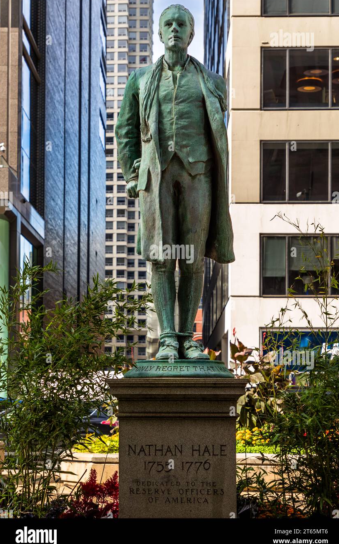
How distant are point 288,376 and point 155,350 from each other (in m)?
66.4

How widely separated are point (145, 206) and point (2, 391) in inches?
88.8

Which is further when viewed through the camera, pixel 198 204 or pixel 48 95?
pixel 48 95

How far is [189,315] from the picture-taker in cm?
678

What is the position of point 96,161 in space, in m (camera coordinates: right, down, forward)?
(-6.46, -9.77, 69.45)

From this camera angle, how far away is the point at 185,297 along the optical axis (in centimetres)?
675

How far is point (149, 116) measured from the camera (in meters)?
6.58

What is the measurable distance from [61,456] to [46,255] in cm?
3062

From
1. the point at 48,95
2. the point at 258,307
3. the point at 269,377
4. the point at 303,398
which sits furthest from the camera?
the point at 48,95

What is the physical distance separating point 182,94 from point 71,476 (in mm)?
6417

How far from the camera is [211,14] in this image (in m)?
48.3

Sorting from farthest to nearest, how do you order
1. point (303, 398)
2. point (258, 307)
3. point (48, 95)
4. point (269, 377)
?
point (48, 95)
point (258, 307)
point (269, 377)
point (303, 398)

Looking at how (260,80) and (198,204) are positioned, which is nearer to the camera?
(198,204)

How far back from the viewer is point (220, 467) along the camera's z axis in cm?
580

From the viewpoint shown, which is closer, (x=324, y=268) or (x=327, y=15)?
(x=324, y=268)

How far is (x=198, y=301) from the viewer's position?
6746 mm

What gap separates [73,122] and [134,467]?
157 ft

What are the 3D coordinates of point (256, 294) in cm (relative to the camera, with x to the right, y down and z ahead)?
(319, 81, 2869)

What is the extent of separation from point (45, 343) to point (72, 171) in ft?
148

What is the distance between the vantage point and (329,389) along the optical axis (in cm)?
639

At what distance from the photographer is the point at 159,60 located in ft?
22.3

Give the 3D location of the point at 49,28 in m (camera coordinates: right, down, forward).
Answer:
(-5.88, -11.90, 38.35)

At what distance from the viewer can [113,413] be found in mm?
7276
